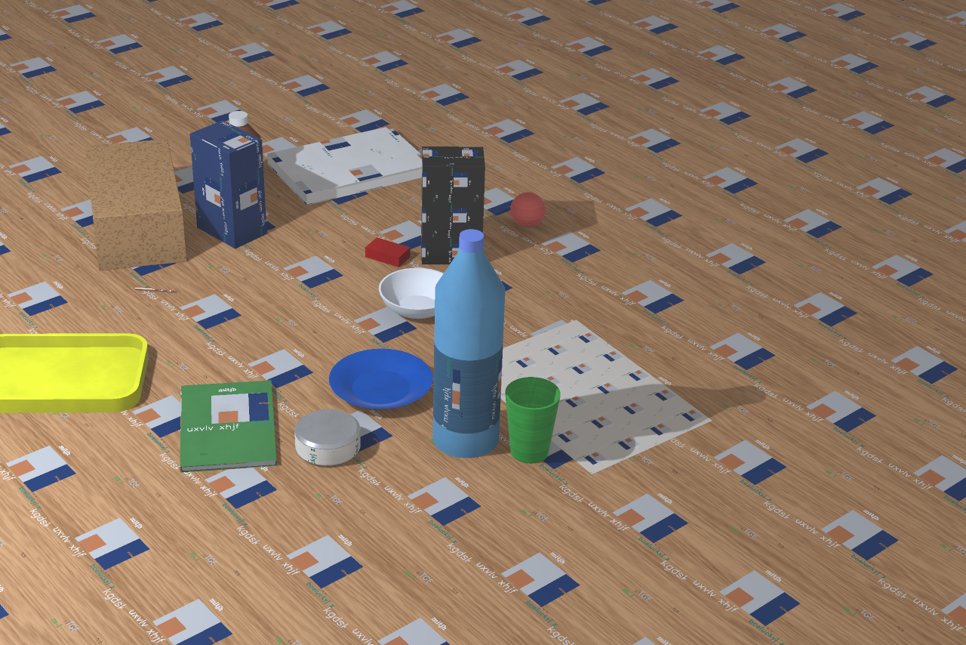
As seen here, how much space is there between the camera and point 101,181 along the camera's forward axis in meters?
2.56

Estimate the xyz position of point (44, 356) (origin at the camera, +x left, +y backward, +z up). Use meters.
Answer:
(0.616, -2.319, -0.048)

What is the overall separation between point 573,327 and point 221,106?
36.44 inches

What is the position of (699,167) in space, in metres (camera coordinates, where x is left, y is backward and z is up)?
(-0.375, -2.856, 0.268)

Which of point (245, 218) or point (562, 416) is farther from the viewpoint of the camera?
point (245, 218)

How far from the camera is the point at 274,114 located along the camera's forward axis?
2.98 metres

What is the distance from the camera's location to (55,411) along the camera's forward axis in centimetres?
221.6

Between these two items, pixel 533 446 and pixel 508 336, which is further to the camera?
pixel 508 336

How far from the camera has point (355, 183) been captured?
273.4 centimetres

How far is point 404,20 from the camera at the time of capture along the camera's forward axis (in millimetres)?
3352

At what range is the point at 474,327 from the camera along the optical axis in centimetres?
204.7

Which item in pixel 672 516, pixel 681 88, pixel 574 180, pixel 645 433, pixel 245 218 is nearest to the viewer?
pixel 672 516

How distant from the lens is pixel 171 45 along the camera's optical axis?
10.547 ft

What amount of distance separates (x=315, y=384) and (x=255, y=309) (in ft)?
0.70

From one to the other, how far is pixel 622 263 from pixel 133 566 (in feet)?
3.15

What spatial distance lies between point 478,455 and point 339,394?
0.22 meters

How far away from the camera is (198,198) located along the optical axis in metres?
2.60
